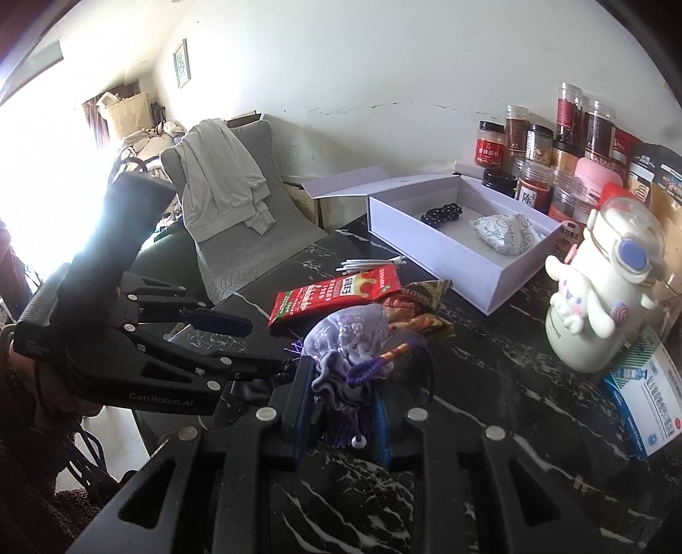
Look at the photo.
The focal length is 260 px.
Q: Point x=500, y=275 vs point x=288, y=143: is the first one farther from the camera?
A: No
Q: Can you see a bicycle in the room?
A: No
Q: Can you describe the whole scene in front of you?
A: A dark, marble-patterned table holds snack packets, an open pale box, a group of jars and a white bottle with a cartoon character on it. A gripper in the foreground is at a small drawstring pouch, and another black gripper device is on the left. Behind the table are a chair with a garment over it, a plain wall and a very bright area to the left.
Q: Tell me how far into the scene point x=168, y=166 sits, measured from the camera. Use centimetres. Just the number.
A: 65.6
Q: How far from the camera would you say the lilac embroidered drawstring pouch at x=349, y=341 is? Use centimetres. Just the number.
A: 12.0
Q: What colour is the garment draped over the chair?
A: Light grey
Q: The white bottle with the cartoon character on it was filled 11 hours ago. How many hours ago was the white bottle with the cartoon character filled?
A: 11 hours ago
